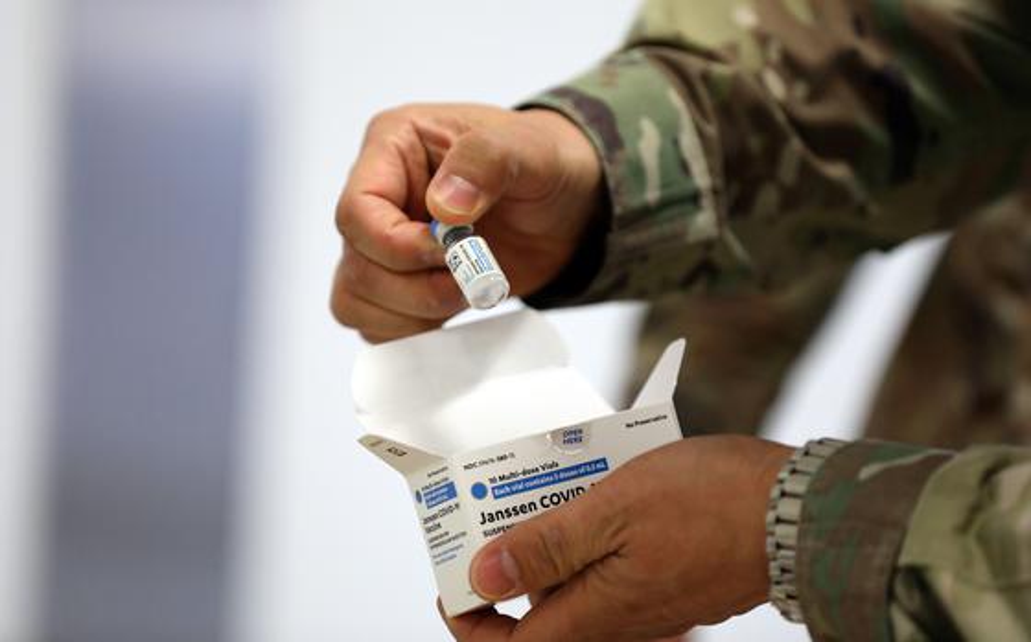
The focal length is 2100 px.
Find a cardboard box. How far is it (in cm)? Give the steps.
Location: (496, 429)
Edge pixels: (367, 447), (669, 400)
Size in the image = √((669 − 367)² + (447 − 400)²) = 306 px
Actual size ≈ 10.3 cm
Distance from the camera = focal length × actual size / size in the image = 2100 × 10.3 / 306 = 70.7 cm
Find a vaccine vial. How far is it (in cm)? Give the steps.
Location: (472, 263)
Edge pixels: (439, 221), (498, 302)
Size in the image = √((498 − 439)² + (302 − 221)²) = 100 px
Actual size ≈ 3.3 cm
Distance from the camera = focal length × actual size / size in the image = 2100 × 3.3 / 100 = 69.3 cm
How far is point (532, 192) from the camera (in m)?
0.767
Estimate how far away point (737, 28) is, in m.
0.884
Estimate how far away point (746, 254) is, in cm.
88.1
